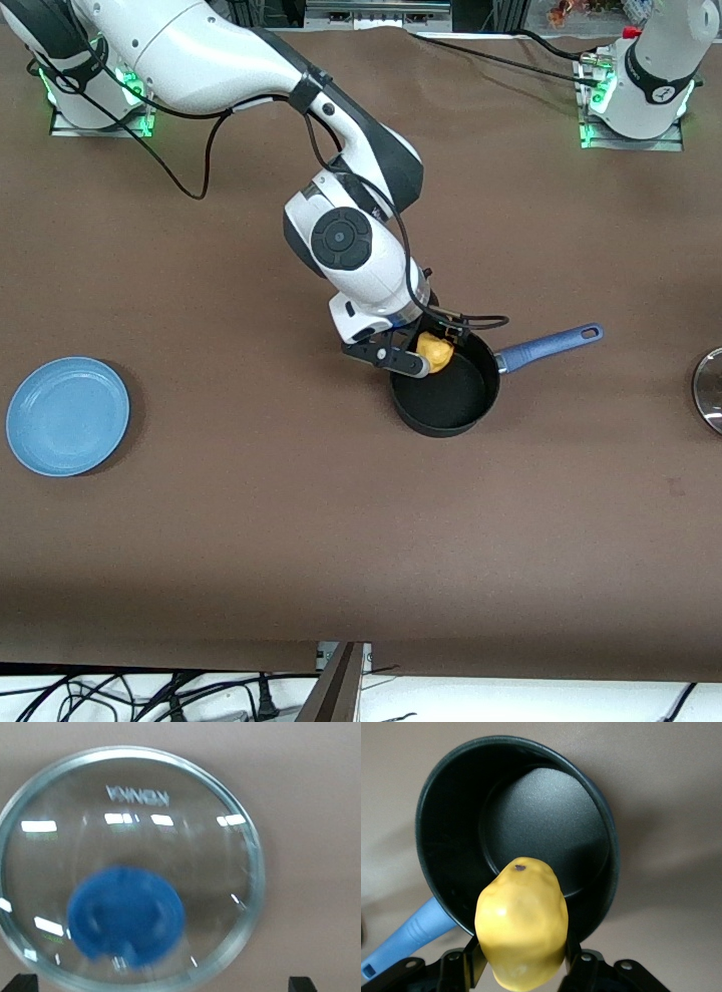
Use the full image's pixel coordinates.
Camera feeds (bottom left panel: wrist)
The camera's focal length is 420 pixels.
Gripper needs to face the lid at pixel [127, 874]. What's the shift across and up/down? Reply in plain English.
You'd go 2.3cm left and 3.2cm up.
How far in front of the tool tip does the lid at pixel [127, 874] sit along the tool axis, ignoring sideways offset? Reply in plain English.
5.5cm ahead.
